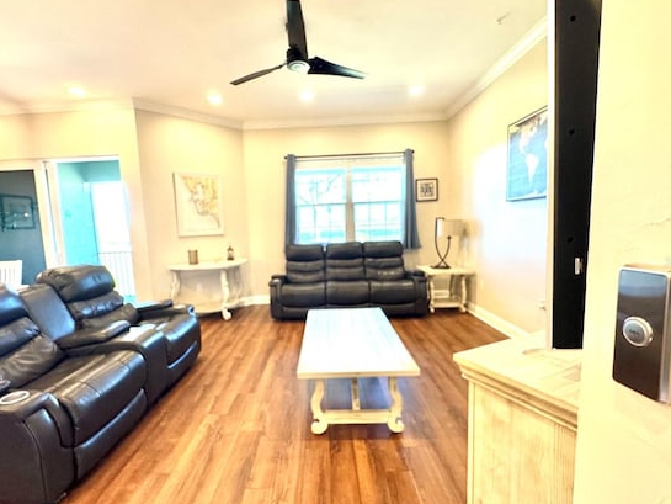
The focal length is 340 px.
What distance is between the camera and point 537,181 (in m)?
3.02

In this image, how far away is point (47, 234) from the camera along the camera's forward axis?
411 centimetres

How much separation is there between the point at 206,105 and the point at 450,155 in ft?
11.5

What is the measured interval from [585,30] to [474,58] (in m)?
3.25

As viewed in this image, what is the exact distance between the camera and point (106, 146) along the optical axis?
4.03 metres

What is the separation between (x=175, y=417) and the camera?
218cm

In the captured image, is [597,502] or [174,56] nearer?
[597,502]

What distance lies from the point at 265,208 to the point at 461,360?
464 cm

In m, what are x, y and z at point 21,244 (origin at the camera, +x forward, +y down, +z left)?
(4.30, -0.10, 4.22)

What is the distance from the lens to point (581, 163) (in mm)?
685

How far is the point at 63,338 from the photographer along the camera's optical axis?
222cm

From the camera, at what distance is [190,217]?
4603 millimetres

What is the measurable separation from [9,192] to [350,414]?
5.22 meters

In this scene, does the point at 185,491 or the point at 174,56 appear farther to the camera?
the point at 174,56

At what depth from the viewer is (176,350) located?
2.54m

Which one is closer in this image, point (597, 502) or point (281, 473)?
point (597, 502)

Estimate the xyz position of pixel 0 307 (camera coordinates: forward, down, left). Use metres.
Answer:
(1.89, 0.33, 2.00)

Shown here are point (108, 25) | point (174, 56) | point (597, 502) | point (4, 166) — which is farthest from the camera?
point (4, 166)

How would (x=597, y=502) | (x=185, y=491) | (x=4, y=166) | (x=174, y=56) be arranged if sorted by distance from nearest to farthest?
(x=597, y=502)
(x=185, y=491)
(x=174, y=56)
(x=4, y=166)

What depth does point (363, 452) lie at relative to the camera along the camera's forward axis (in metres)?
1.83

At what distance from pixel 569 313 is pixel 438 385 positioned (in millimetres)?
2108

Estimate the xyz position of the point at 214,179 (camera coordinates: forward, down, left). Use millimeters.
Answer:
(4803, -1042, 1753)

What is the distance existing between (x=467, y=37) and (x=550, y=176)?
297cm
